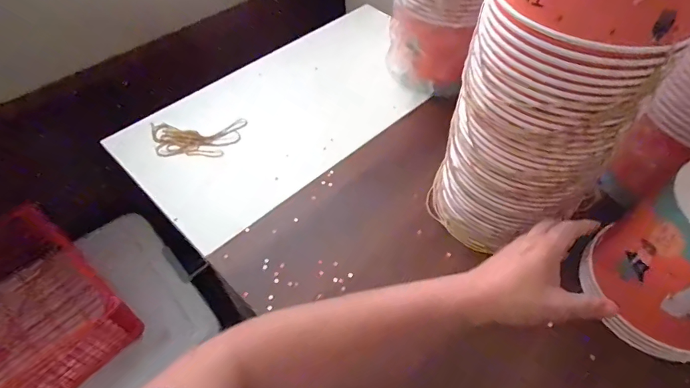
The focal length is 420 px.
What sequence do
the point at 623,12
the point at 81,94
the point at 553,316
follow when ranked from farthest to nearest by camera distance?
the point at 81,94, the point at 553,316, the point at 623,12

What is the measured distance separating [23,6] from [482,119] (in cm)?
68.1

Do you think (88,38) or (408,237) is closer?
(408,237)

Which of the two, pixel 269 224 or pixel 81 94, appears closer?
pixel 269 224

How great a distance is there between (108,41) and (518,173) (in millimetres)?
864

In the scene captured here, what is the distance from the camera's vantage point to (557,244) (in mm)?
353

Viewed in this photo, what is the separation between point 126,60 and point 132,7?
0.120 m

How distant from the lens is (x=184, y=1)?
98.7 cm

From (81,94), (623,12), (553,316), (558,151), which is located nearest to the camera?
(623,12)

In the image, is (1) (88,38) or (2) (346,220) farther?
(1) (88,38)

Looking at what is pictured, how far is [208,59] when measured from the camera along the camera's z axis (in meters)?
1.057

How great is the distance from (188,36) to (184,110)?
376 millimetres

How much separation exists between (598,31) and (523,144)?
113mm

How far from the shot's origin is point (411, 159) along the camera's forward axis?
0.624 meters

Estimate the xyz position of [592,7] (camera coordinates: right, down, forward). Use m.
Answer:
(0.169, -0.127, 0.285)

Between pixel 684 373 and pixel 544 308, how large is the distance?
0.224 metres

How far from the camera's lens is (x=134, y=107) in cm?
96.7

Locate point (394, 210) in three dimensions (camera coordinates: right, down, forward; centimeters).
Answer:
(6.7, 2.2, 55.9)

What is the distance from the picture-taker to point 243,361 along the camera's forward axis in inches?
12.40

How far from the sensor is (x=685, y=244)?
0.355 meters

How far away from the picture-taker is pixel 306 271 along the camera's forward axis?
0.502m

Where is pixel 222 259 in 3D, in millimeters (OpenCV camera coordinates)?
(-148, 80, 515)

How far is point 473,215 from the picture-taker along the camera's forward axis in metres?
0.489
